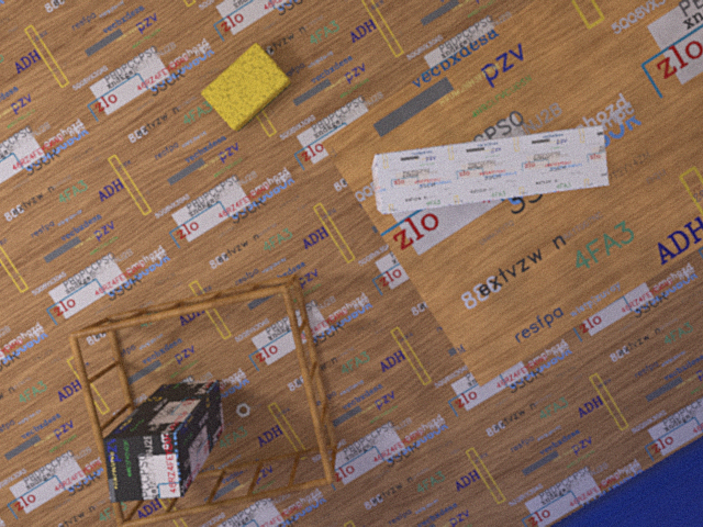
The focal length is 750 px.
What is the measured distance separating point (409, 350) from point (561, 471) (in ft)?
0.833

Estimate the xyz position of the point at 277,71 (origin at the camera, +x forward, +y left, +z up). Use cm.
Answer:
(89.2, 8.8, 22.8)

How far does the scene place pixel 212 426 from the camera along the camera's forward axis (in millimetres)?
899

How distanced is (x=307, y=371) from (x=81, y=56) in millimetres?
478

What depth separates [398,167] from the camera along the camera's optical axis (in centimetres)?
64.1

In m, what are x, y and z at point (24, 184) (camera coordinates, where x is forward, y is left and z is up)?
(0.941, 0.406, 0.098)

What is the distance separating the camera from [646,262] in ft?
3.064

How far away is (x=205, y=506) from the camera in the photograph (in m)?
0.845

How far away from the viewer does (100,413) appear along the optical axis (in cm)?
96.5

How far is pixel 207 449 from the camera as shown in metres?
0.861

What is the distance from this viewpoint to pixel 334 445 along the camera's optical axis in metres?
0.953

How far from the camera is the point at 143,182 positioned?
3.079ft

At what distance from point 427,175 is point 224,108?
353mm

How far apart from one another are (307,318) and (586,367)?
1.184 ft

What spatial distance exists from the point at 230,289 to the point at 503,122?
0.398m

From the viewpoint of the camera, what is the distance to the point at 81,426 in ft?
3.172

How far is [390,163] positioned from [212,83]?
1.137 ft

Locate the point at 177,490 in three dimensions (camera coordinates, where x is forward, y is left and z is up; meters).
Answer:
(0.746, 0.172, -0.225)
